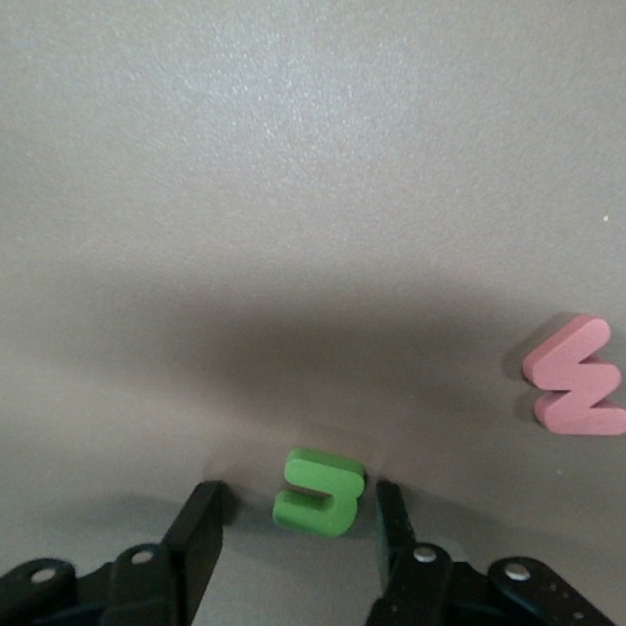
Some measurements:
the green letter span across = 2.2 centimetres
